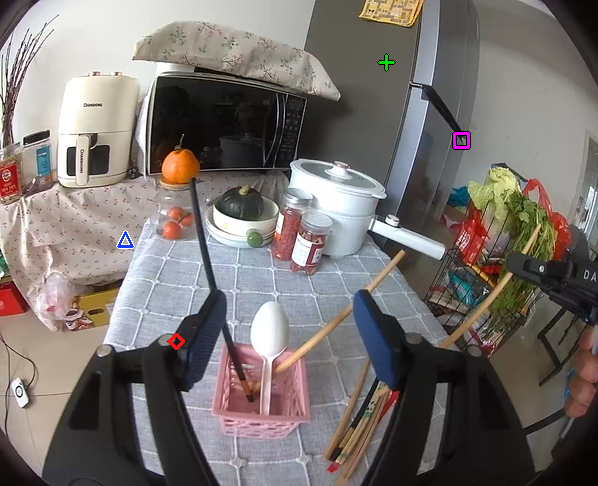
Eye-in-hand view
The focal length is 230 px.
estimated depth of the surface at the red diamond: 7.3 centimeters
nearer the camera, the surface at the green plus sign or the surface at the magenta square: the surface at the green plus sign
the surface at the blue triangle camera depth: 51.2 centimeters
